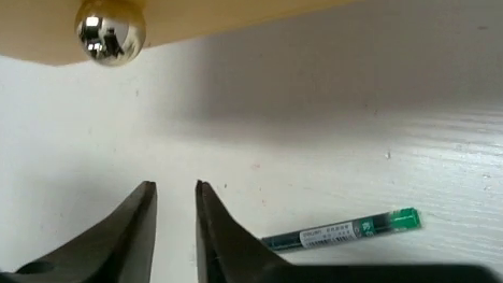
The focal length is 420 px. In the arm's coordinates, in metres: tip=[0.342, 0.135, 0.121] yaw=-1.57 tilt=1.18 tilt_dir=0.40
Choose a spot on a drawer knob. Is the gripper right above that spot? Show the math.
Drawer knob: pixel (110, 30)
Where the gripper would land: (317, 194)
Offset right in the image ≈ 0.004 m
Offset up in the image ≈ 0.048 m
Image right, in the arm's axes = (cos(yaw), sin(yaw)) = (cos(-1.57), sin(-1.57)) = (0.001, -1.000)
Image up, in the arm's axes = (-sin(yaw), cos(yaw)) = (1.000, 0.001)
Move = offset right * image right + offset up * image up = 0.004 * (0.001, -1.000) + 0.048 * (1.000, 0.001) = (0.048, -0.004) m
New position = tip + move = (0.342, 0.135) + (0.048, -0.004) = (0.390, 0.131) m
Distance to move = sqrt(0.048^2 + (-0.004)^2) = 0.048 m
Lined up (within 0.02 m)? 0.048 >= 0.02, so no
